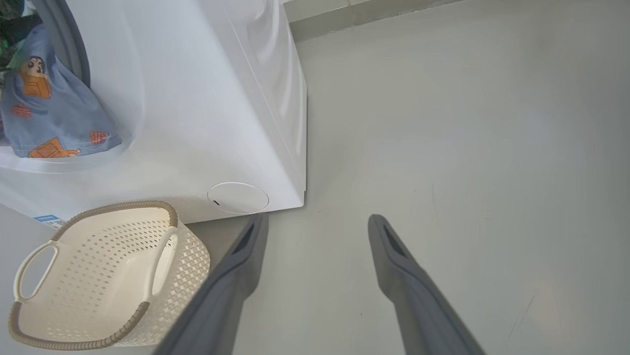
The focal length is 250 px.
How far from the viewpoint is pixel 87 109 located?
0.314 m

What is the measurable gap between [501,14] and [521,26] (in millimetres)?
89

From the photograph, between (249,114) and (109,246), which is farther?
(109,246)

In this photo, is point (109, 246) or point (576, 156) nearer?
point (576, 156)

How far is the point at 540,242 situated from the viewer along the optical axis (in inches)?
14.41

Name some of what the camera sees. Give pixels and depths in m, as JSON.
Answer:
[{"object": "cream basket", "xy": [119, 209], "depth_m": 0.444}, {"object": "washing machine", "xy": [213, 98], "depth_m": 0.287}, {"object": "wall skirting", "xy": [372, 12], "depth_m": 0.848}]

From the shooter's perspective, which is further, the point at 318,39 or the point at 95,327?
the point at 318,39

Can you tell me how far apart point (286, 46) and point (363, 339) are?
0.542m

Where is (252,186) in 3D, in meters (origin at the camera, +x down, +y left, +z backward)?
(0.015, 0.105, -0.427)

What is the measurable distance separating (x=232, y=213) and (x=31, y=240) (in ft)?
1.972

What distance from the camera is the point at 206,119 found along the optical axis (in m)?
0.311

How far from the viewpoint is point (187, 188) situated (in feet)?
1.402

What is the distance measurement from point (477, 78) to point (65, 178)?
857 mm

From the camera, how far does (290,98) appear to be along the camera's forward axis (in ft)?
1.616

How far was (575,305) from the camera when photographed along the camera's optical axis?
0.312 meters

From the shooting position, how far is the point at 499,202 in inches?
16.36

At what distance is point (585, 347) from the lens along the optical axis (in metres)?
0.285

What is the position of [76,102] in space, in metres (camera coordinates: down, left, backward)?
(-0.096, 0.304, -0.304)
